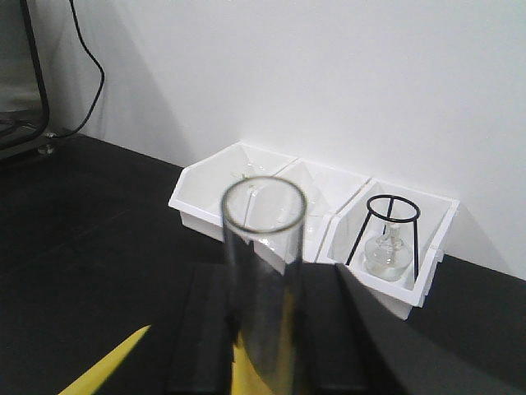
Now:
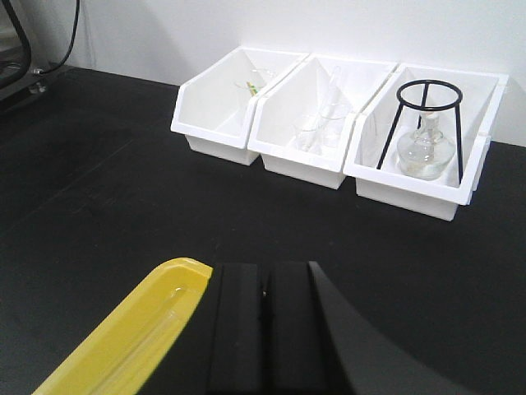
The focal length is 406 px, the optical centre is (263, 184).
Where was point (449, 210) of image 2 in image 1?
[405, 310]
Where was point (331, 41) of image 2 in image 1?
[317, 151]
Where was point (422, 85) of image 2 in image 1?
[388, 199]
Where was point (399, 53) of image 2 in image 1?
[372, 169]
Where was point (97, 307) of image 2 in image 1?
[76, 361]
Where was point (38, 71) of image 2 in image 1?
[51, 134]
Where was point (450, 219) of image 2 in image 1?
[405, 318]
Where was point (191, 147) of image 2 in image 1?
[183, 223]
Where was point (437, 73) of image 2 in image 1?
[402, 190]
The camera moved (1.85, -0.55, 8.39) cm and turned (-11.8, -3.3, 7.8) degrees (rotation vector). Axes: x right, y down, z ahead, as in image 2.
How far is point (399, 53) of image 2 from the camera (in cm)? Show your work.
Same point in image 1: (372, 169)
Lens distortion: small
Corrected for the turn = (372, 169) rotated by (11.8, 3.3, -7.8) degrees = (393, 65)
Parallax in y = 65 - 53 = 12 px
Pixels from centre = 65 - 184 = -119 px
Depth = (focal length * move down - pixels from centre * move ahead) / parallax = (406 * (-0.55) - (-119) * 8.39) / 12 = (-223.3 - (-998.41)) / 12 = 775.11 / 12 = 64.6 cm
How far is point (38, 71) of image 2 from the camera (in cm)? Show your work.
Same point in image 1: (51, 134)
Lens distortion: small
Corrected for the turn = (51, 134) rotated by (11.8, 3.3, -7.8) degrees = (62, 77)
Parallax in x = 62 - 38 = 24 px
Pixels from centre = 62 - 263 = -201 px
Depth = (focal length * move right - pixels from centre * move ahead) / parallax = (406 * 1.85 - (-201) * 8.39) / 24 = (751.1 - (-1686.39)) / 24 = 2437.49 / 24 = 101.6 cm
